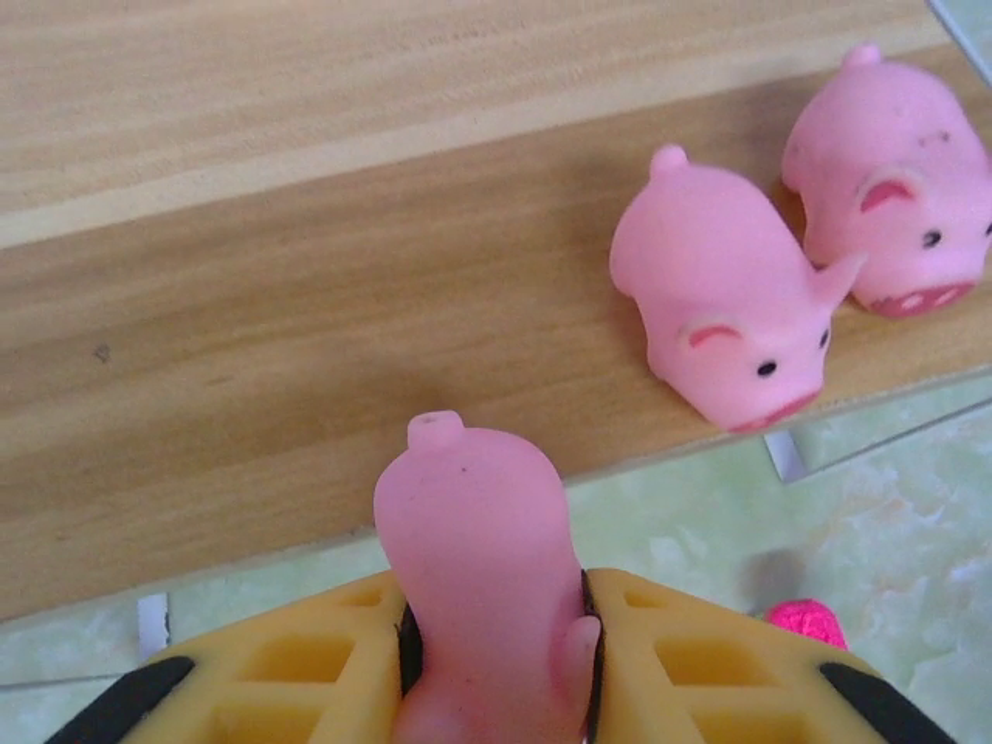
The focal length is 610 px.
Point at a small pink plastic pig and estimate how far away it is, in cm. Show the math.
Position in the image: (470, 502)
Endpoints: (400, 586), (579, 571)
Size in pixels = √((579 - 400)² + (586 - 571)²) = 180 px
Physical size ≈ 2.3 cm
Depth = focal length × physical size / size in pixels = 610 × 2.3 / 180 = 7.8 cm
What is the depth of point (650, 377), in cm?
11.7
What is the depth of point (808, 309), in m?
0.094
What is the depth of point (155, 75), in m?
0.148
